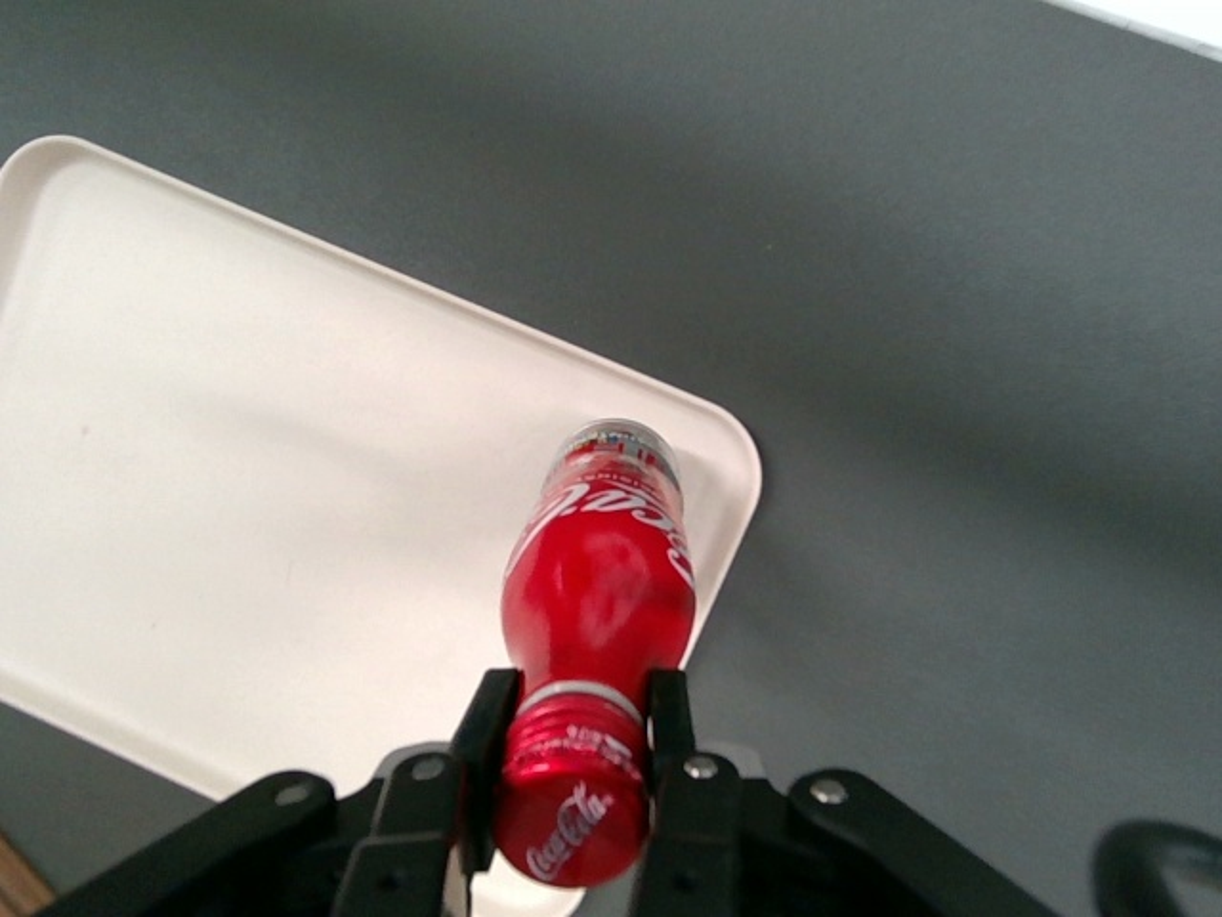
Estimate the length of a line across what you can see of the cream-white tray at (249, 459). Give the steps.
Physical size ≈ 26.8 cm
Edges: (190, 786), (403, 277)
Size in pixels = √((403 - 190)² + (786 - 277)²) = 552 px
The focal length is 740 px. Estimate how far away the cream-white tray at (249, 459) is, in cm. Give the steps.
Distance = focal length · physical size / size in pixels = 740 · 26.8 / 552 = 35.9 cm
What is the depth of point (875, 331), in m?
0.32
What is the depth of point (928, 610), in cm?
32.9
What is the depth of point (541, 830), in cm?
10.9
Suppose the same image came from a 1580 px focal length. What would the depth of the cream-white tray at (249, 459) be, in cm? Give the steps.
Distance = focal length · physical size / size in pixels = 1580 · 26.8 / 552 = 76.7 cm
